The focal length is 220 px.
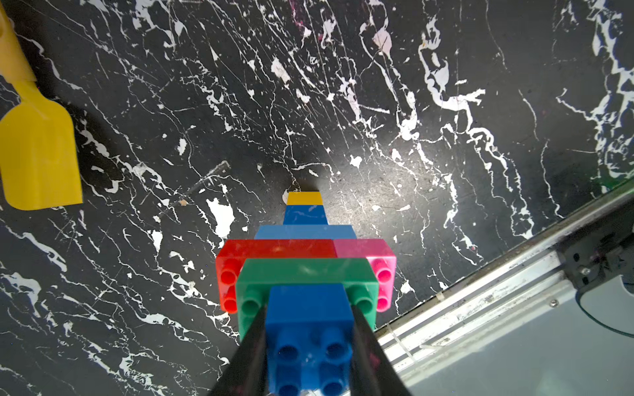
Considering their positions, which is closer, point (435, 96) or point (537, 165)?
point (435, 96)

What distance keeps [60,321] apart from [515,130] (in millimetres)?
529

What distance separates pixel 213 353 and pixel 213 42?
0.32 meters

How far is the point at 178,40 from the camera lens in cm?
18.4

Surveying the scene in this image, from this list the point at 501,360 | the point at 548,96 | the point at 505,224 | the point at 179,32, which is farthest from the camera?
the point at 501,360

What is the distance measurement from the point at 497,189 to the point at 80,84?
406 millimetres

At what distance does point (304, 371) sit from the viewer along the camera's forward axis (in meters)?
0.08

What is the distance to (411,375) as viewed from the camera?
11.59 inches

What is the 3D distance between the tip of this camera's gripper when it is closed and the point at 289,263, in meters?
0.02

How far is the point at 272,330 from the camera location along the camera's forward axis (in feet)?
0.25

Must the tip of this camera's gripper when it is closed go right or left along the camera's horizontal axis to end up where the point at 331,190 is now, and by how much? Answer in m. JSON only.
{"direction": "right", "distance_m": 0.021}

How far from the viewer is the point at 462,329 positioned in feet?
0.92

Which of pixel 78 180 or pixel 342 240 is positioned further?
pixel 78 180

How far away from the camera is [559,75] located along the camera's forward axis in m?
0.20

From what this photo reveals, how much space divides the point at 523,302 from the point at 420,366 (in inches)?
5.86

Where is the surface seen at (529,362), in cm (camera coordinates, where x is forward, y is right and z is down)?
(29.4, 29.3, 21.1)

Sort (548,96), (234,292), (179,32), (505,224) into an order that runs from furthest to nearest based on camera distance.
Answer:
1. (505,224)
2. (548,96)
3. (179,32)
4. (234,292)

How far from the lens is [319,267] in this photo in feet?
0.34

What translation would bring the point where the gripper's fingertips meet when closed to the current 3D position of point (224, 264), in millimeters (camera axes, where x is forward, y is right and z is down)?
(19, -44, -16)

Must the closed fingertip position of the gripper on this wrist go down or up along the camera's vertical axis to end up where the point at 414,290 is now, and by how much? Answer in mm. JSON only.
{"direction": "down", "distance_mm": 56}

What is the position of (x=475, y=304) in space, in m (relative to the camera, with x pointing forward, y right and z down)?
(0.270, 0.202, 0.126)

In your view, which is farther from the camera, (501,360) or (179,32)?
(501,360)

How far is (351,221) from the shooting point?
9.21 inches

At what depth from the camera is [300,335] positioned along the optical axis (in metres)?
0.08

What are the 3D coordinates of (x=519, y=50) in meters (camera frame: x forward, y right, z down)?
(0.194, 0.186, -0.119)

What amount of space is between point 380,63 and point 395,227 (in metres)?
0.15

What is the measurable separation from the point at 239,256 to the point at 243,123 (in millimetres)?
131
